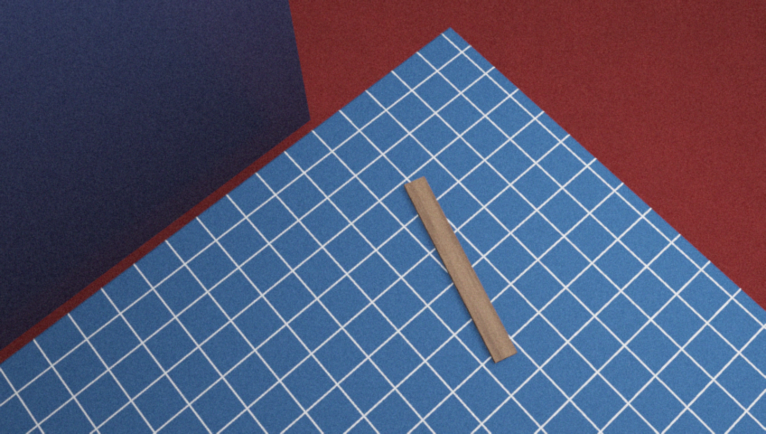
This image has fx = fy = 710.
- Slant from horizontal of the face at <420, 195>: 0°
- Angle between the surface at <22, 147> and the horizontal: 90°
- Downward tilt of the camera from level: 68°
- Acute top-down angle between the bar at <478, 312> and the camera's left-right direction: 65°
